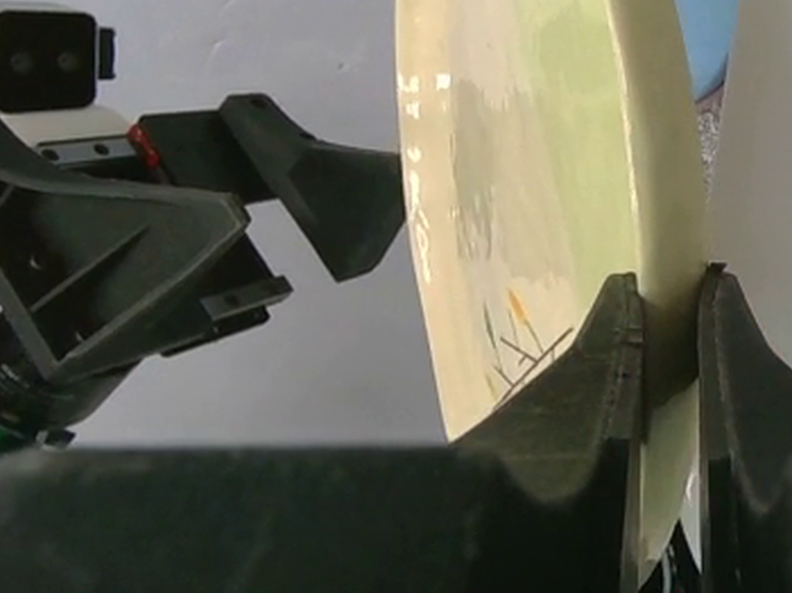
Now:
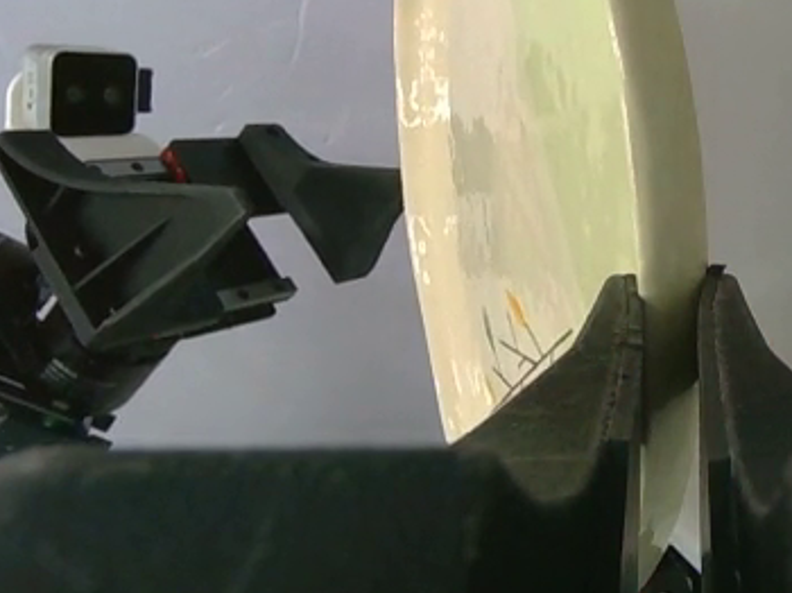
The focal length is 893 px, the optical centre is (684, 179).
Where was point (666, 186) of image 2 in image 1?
moved
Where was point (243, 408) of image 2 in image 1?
[237, 355]
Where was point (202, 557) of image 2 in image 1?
on the gripper
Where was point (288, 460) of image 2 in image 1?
on the gripper
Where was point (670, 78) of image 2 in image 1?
moved
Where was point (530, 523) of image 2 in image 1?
on the gripper
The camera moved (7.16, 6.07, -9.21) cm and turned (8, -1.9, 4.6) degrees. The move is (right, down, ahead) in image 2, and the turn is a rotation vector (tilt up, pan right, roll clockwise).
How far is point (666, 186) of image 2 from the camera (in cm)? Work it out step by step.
In image 1: it moved, so can't triangulate
Estimated depth ≈ 13.1 cm
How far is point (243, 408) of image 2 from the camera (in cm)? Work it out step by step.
In image 1: (237, 355)
Lens distortion: small
With the camera's turn undone = (237, 355) rotated by (-8, 1.9, -4.6) degrees = (277, 521)
Parallax in y = 521 - 408 = 113 px
Pixels from centre = 521 - 179 = 342 px
Depth = (focal length × move down - pixels from centre × move ahead) / parallax = (893 × 6.07 - 342 × (-9.21)) / 113 = (5420.51 - (-3149.82)) / 113 = 8570.33 / 113 = 75.8 cm
